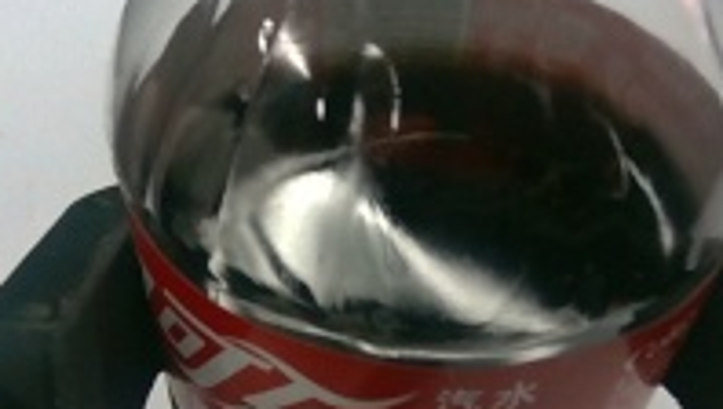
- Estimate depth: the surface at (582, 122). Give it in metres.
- 0.065 metres.
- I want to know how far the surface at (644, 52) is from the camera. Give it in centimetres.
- 6.6 centimetres.
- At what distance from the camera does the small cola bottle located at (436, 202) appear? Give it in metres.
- 0.063 metres.
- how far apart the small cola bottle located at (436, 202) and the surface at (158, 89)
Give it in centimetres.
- 2.6 centimetres.
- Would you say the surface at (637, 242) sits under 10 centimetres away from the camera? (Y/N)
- Y.
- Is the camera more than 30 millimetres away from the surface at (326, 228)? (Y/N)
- Y.
